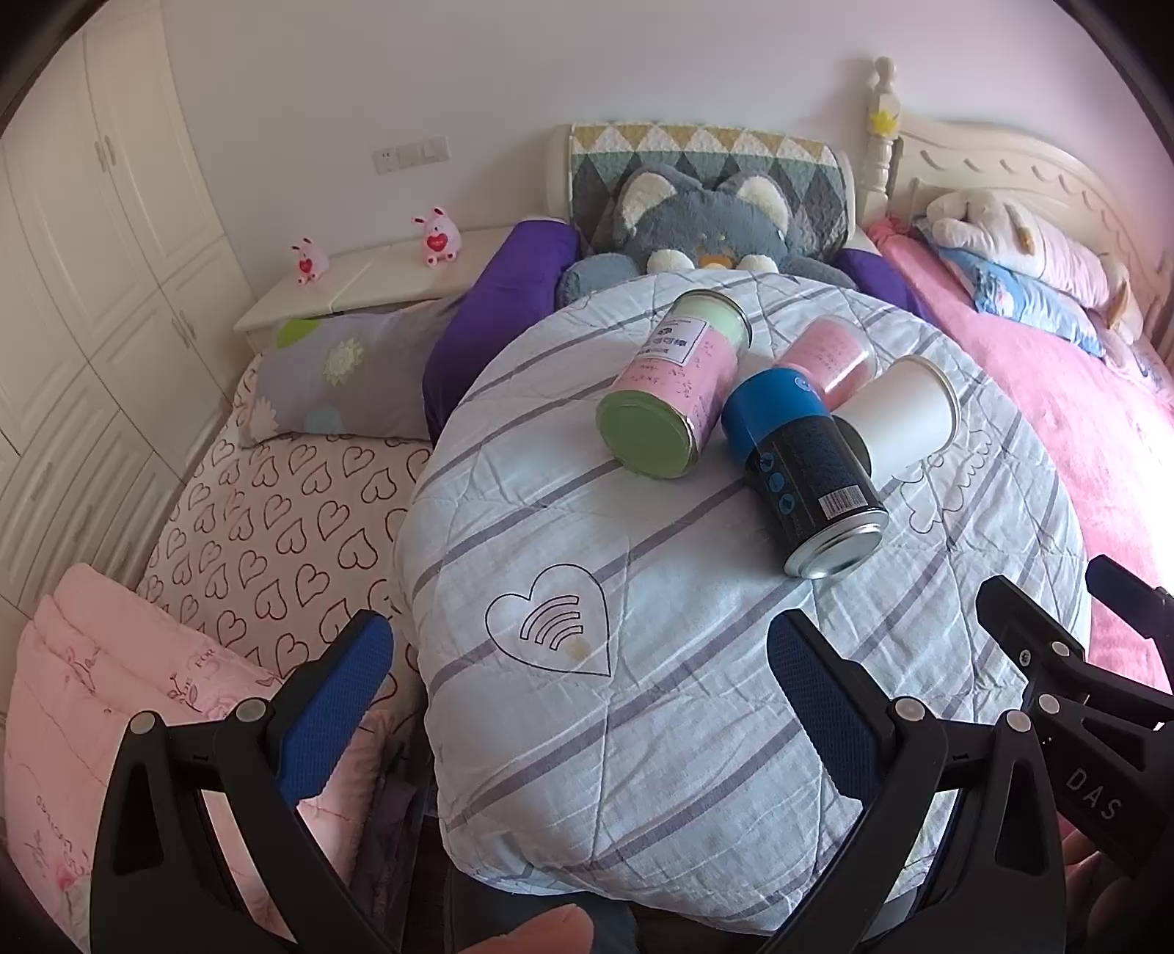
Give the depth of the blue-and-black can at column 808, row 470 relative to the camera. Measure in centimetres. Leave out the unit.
21

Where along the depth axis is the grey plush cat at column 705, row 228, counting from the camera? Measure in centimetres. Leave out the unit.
79

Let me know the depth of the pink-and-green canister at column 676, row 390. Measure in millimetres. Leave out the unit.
240

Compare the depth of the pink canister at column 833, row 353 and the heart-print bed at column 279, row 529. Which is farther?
heart-print bed

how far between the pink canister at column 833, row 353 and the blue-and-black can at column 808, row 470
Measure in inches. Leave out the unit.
5

